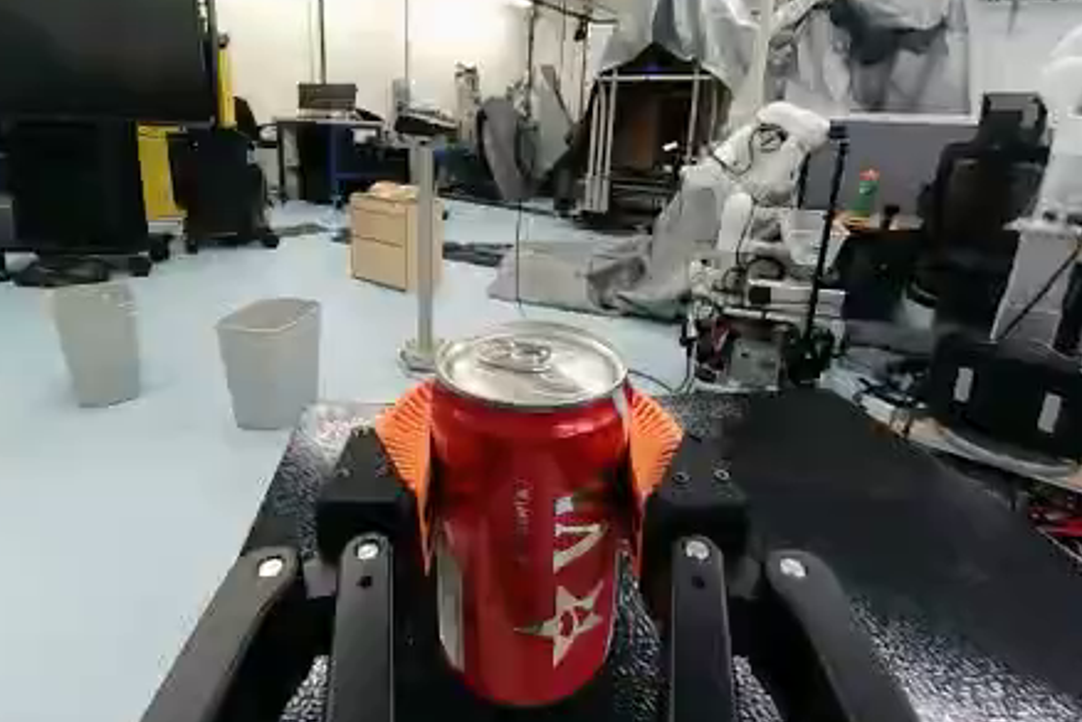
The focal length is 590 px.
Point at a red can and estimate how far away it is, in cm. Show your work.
Location: (522, 577)
Opposite edges: (527, 322), (533, 703)
Span in pixels = √((533 - 527)² + (703 - 322)²) = 381 px
Actual span ≈ 11.6 cm
Depth = focal length · actual span / span in pixels = 590 · 11.6 / 381 = 18.0 cm
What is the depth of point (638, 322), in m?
3.226
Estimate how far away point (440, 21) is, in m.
7.971
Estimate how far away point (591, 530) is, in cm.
16.5
